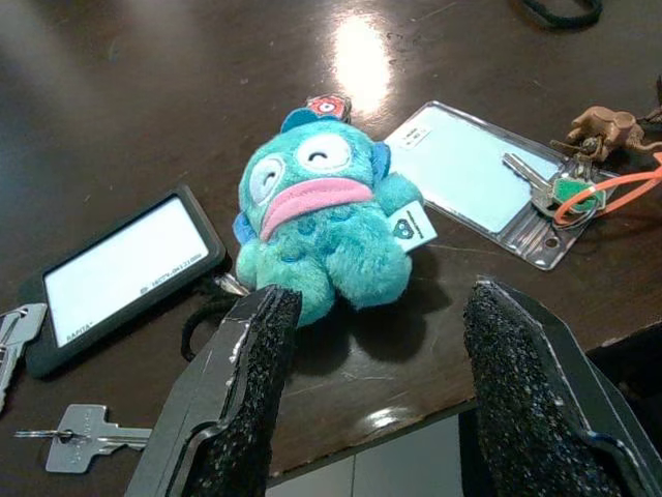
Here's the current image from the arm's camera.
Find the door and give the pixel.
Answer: Not in the image.
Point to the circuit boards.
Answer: Not in this picture.
